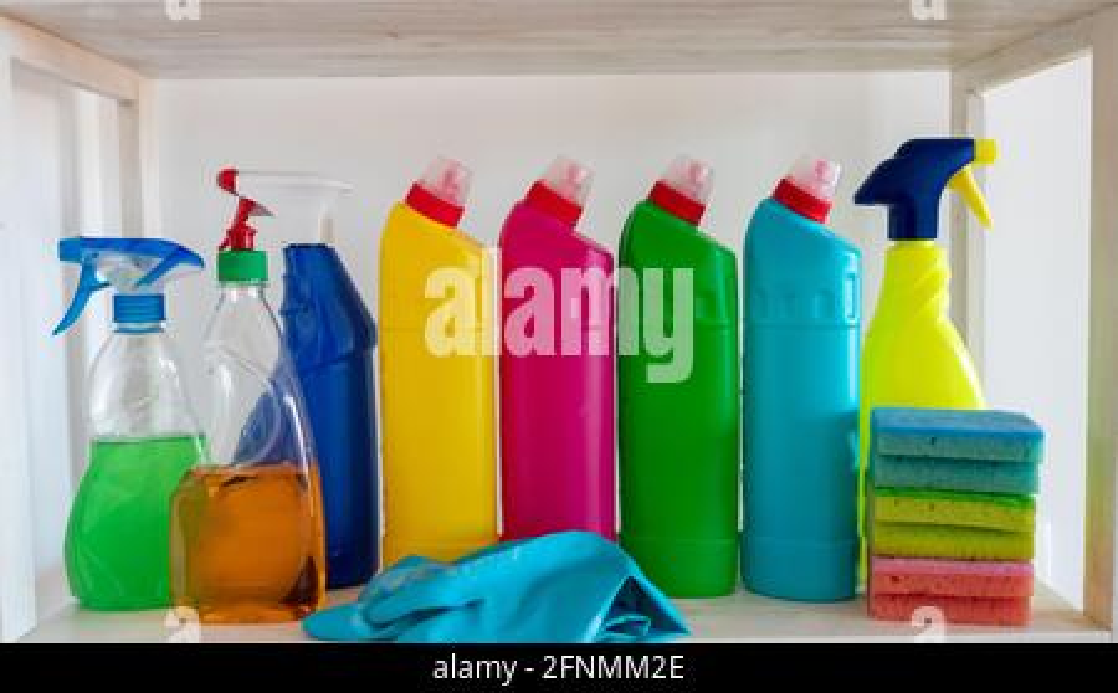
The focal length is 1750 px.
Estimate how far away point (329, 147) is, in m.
1.365
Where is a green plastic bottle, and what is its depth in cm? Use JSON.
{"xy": [679, 391], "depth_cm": 115.1}
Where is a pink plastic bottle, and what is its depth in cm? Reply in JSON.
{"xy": [555, 363], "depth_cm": 114.9}
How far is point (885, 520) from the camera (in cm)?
110.5
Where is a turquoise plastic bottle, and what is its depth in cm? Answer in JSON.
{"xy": [798, 393], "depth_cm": 113.8}
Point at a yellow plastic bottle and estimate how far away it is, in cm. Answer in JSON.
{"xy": [920, 284], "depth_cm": 116.6}
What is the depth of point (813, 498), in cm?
114.3
